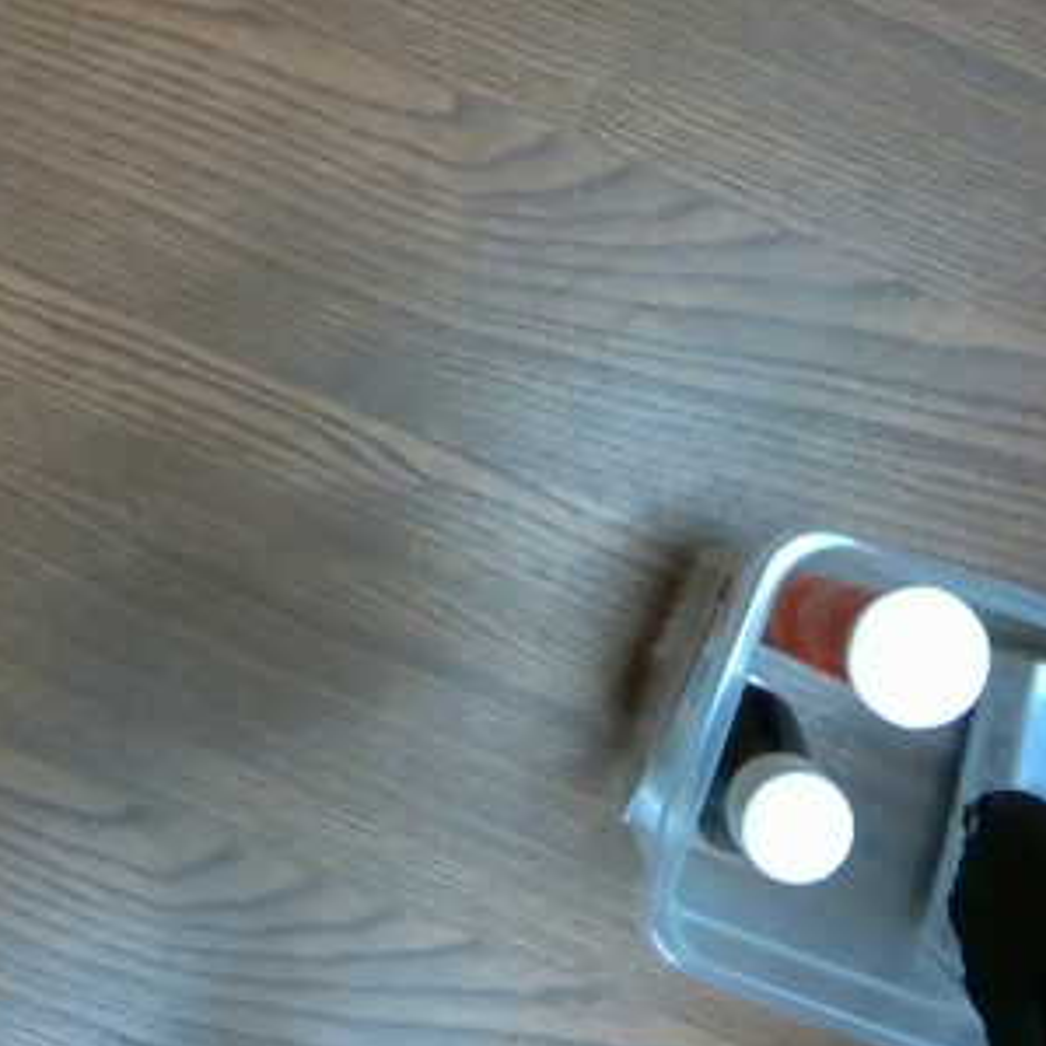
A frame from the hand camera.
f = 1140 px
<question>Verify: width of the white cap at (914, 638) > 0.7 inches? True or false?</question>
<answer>true</answer>
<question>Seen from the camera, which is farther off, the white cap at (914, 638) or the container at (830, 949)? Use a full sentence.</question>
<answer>From the camera's viewpoint, the farther of the white cap at (914, 638) and the container at (830, 949) is the container.</answer>
